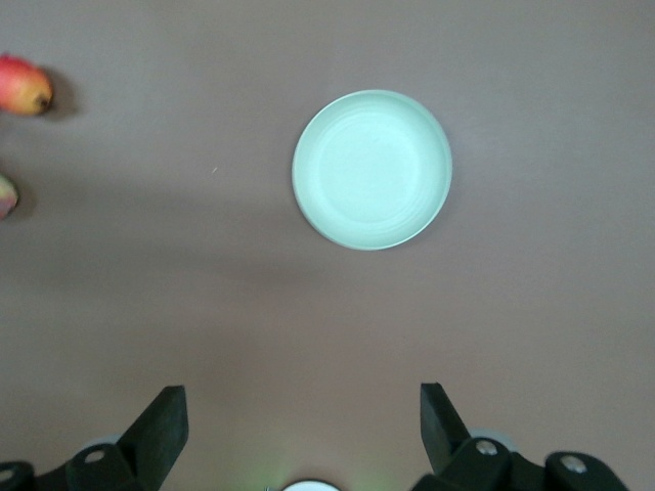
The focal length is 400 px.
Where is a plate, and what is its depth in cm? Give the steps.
Position in the image: (372, 173)
Edge pixels: (299, 206), (444, 134)
Span in pixels = sqrt((444 - 299)**2 + (206 - 134)**2) = 162 px
Physical span ~ 23.1 cm
Depth = focal length * physical span / span in pixels = 400 * 23.1 / 162 = 57.0 cm
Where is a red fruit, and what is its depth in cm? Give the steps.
Position in the image: (26, 89)
Edge pixels: (26, 60), (26, 115)
Span in pixels = 115 - 60 = 55 px
Physical span ~ 7.4 cm
Depth = focal length * physical span / span in pixels = 400 * 7.4 / 55 = 53.8 cm
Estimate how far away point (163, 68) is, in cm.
58.4
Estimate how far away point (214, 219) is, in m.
0.621
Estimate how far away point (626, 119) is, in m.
0.552
